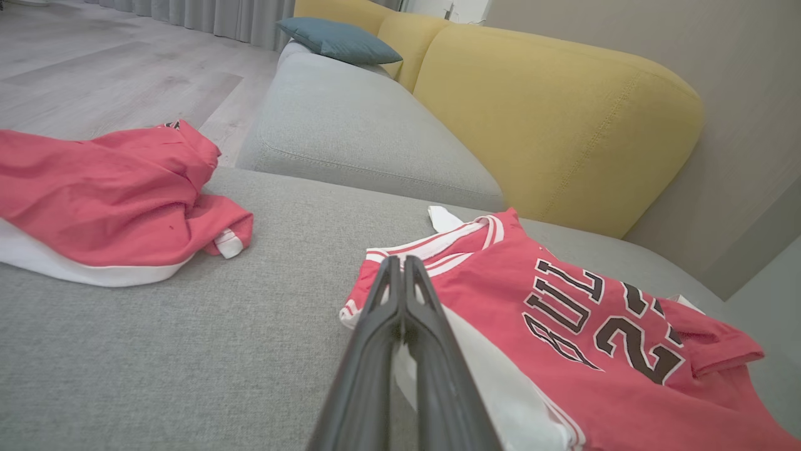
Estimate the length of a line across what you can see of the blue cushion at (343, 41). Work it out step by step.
True span ≈ 65.4 cm
Edges: (277, 22), (402, 59)
Span in the image = sqrt((402 - 277)^2 + (59 - 22)^2) = 130 px
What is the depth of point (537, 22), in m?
1.20
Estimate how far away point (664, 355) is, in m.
0.26
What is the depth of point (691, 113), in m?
0.58
